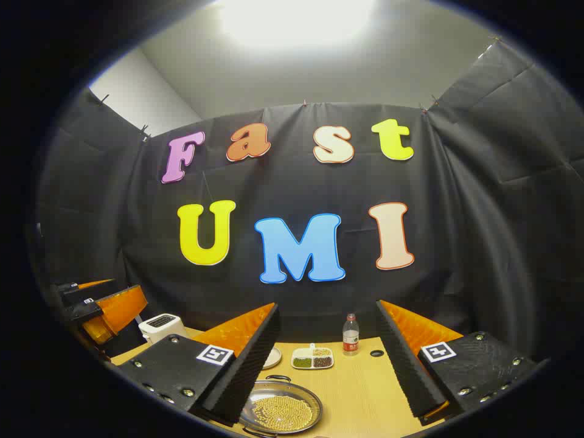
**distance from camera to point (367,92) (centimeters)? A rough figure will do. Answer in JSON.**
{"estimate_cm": 183}

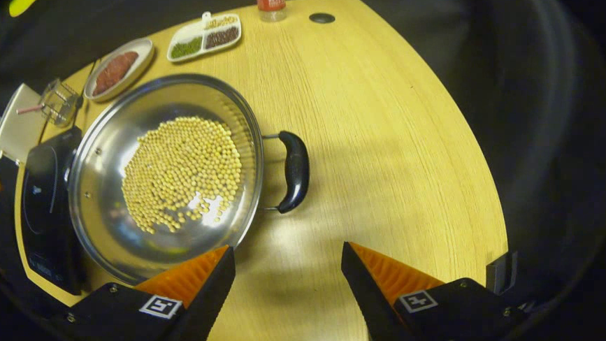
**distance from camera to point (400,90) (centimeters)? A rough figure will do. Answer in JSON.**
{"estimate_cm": 30}

